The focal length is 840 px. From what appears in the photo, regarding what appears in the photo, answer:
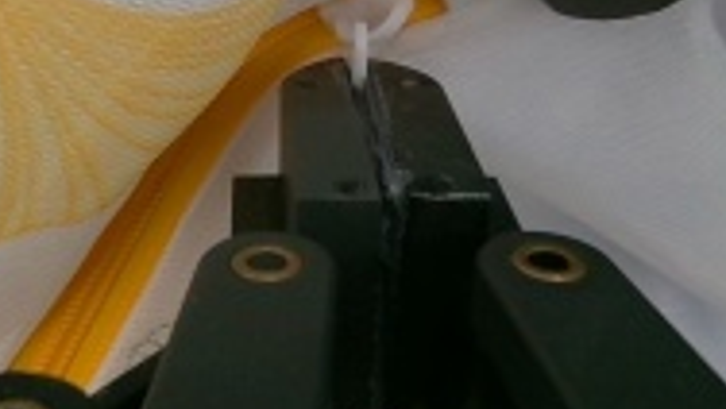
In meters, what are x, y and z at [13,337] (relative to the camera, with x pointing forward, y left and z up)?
(0.100, 0.043, -0.016)

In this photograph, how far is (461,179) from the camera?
0.084 metres

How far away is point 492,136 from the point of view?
15.0cm

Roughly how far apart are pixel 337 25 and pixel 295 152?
0.132ft

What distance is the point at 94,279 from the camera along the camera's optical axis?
0.106m

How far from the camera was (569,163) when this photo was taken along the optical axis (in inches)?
6.23

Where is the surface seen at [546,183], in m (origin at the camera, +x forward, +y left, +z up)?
(0.159, -0.033, 0.004)

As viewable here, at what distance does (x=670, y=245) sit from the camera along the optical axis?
16.6 cm

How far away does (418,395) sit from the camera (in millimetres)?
88

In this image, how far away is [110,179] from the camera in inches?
3.89

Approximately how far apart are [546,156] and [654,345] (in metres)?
0.094

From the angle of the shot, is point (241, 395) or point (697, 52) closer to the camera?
point (241, 395)

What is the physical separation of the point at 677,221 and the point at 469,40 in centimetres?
5.8

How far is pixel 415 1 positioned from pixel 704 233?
0.076 m

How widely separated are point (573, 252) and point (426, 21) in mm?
67

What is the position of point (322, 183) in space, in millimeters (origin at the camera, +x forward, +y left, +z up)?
(82, 4, 2)

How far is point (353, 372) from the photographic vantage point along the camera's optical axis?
84 mm

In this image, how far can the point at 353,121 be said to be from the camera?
9.5 cm

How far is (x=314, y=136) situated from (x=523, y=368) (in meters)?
0.037

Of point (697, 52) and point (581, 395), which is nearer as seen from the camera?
point (581, 395)
